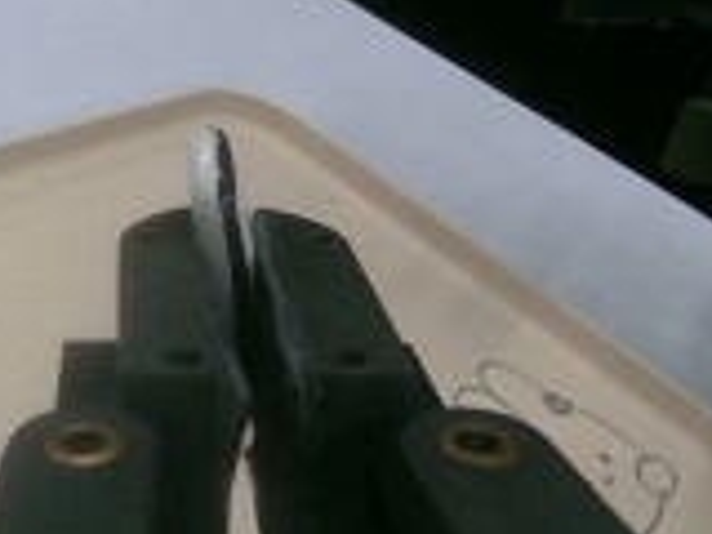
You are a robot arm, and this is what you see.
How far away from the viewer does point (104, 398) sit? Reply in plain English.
From the lens, point (104, 398) is about 8.0 cm away.

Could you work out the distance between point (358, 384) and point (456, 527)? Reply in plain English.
Point (358, 384) and point (456, 527) sit about 1.6 cm from each other.

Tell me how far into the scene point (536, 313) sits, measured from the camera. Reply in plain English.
The distance between the camera and point (536, 313) comes out to 39.7 cm.

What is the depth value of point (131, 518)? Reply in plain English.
The depth of point (131, 518) is 6.3 cm.

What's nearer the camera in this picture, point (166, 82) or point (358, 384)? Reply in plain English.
Weighing point (166, 82) against point (358, 384) for camera distance, the nearer is point (358, 384).

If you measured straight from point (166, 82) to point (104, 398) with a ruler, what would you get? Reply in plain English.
As the crow flies, point (166, 82) to point (104, 398) is 36.5 cm.

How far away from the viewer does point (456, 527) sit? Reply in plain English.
Point (456, 527) is at a depth of 6.6 cm.

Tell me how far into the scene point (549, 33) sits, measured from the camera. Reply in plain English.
Looking through the camera, point (549, 33) is about 115.1 cm away.

